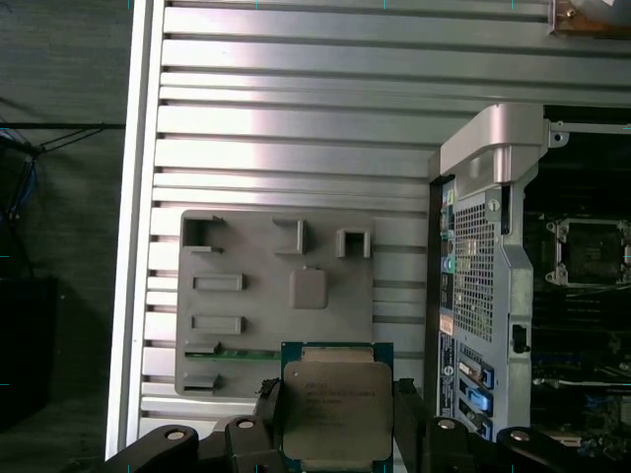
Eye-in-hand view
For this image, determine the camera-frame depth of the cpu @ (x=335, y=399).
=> 151mm
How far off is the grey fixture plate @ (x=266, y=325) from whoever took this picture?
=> 435mm
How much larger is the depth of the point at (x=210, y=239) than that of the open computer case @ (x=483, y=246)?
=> 118mm
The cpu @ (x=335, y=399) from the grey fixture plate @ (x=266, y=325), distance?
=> 292mm
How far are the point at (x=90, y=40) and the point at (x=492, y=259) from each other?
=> 1537mm
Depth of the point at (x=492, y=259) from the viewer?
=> 302mm
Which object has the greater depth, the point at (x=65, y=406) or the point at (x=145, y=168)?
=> the point at (x=65, y=406)
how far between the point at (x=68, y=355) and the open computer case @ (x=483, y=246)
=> 1371mm
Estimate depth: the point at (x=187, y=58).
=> 458mm
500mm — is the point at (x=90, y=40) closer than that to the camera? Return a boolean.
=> false
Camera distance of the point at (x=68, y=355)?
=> 1256mm
